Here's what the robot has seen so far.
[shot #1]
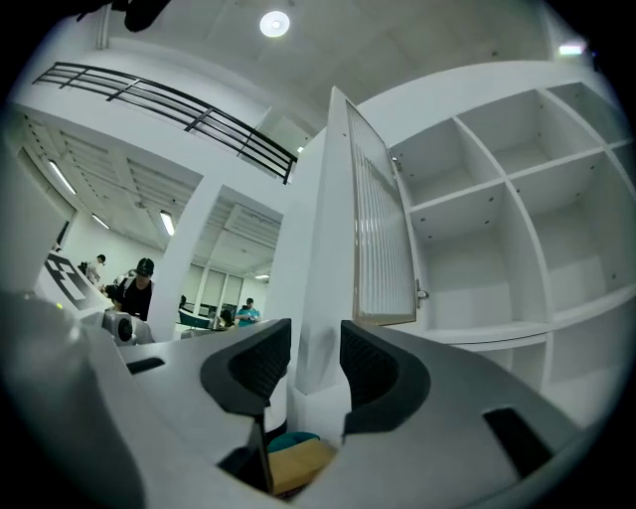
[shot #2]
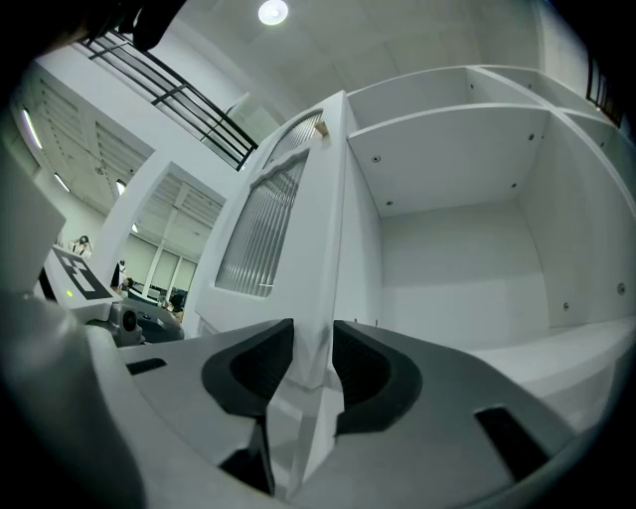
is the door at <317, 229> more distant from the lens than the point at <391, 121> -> No
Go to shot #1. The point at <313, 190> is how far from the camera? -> 1.42 meters
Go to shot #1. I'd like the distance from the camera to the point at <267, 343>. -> 0.07 meters
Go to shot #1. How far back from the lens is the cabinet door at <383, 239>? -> 0.21 meters
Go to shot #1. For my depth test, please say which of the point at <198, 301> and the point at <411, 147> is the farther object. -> The point at <198, 301>
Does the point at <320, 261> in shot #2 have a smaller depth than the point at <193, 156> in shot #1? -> Yes
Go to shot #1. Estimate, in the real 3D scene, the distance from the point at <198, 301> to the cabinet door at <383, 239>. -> 6.49 meters
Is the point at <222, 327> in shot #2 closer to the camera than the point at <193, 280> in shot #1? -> Yes
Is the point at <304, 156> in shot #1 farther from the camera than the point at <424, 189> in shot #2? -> Yes
